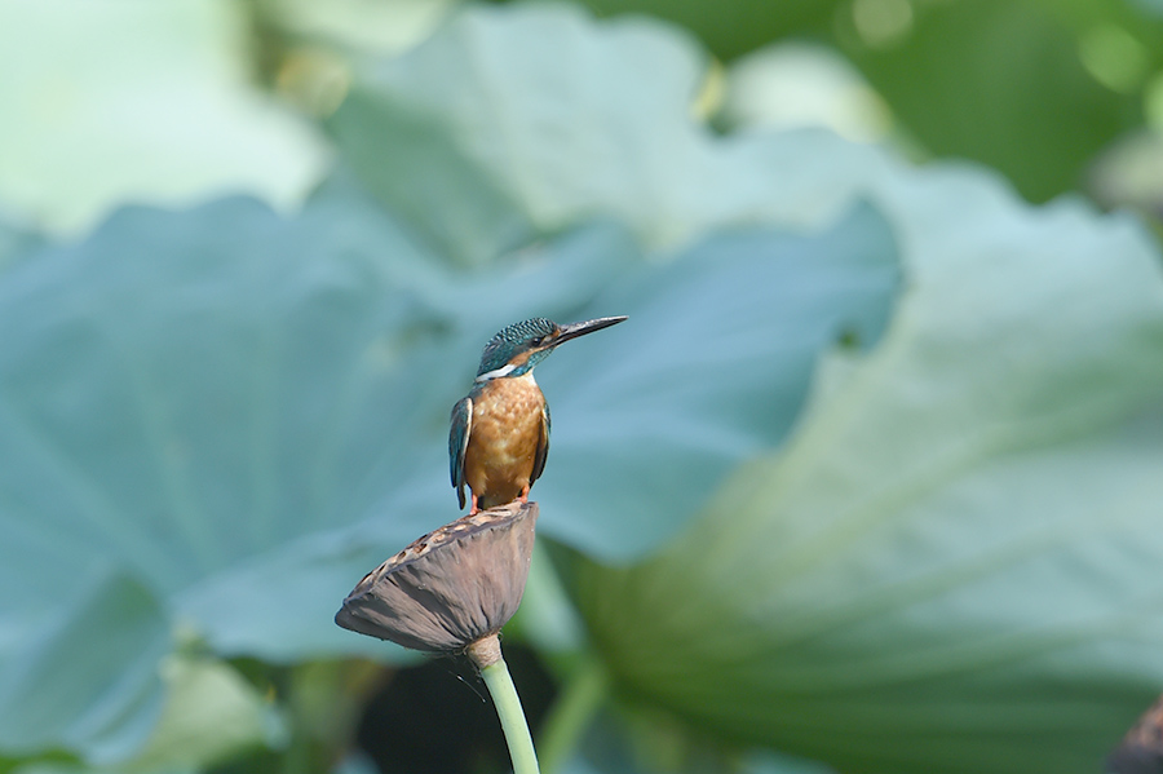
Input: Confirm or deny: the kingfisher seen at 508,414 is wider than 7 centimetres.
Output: No.
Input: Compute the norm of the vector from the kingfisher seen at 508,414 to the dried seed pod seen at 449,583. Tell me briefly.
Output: Around 11.6 centimetres.
